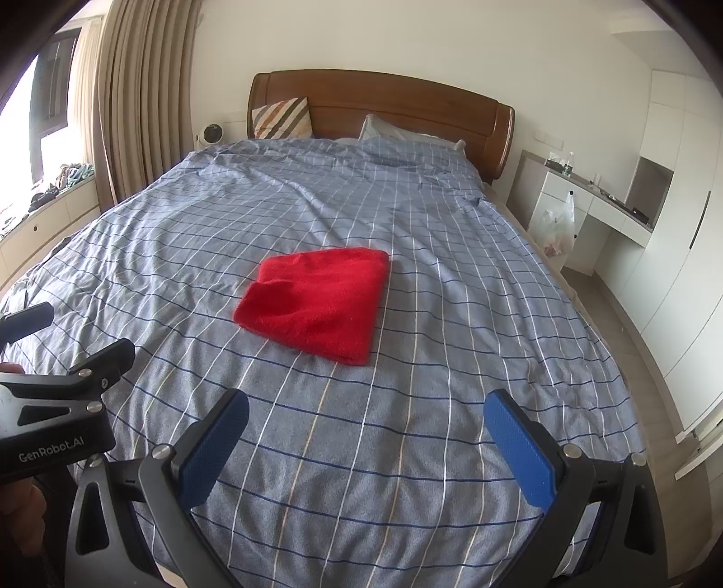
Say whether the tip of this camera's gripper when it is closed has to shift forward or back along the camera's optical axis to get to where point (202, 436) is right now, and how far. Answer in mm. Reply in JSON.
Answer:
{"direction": "back", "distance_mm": 55}

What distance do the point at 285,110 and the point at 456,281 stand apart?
1.688 m

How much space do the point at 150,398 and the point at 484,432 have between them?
405mm

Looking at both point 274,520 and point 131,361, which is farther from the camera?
point 274,520

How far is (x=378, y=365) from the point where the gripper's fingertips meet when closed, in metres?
0.215

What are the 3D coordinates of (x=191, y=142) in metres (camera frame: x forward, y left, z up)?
(1.748, 1.519, 1.469)

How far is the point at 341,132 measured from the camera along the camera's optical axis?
5.049ft

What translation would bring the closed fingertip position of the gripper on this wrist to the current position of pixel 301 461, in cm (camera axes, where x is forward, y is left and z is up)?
(11.1, 6.3, -11.0)

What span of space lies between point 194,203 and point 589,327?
1.063m

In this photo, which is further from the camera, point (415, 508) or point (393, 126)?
point (393, 126)

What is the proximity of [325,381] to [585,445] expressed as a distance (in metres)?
0.376

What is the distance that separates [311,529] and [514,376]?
13.03 inches

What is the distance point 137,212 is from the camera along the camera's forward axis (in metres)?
0.603

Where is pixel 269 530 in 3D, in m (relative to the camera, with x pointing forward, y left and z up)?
(0.189, 0.090, -0.205)

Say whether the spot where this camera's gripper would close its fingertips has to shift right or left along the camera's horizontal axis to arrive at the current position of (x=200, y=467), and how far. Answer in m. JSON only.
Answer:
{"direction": "left", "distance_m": 0.053}

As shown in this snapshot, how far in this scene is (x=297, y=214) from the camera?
0.678 m

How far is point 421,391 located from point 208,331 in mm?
296

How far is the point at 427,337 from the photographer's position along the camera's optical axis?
0.395 meters

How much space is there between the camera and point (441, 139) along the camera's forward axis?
4.759 feet

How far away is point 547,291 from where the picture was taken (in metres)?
0.513

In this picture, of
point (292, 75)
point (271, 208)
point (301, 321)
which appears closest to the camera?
point (301, 321)

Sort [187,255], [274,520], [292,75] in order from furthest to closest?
[292,75], [187,255], [274,520]

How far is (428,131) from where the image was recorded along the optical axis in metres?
1.472

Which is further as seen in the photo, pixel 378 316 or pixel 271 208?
pixel 271 208

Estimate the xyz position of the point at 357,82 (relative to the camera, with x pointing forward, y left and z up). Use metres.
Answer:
(1.338, 0.052, 1.463)

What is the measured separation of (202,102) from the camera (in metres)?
1.516

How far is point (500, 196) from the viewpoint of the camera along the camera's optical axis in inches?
70.53
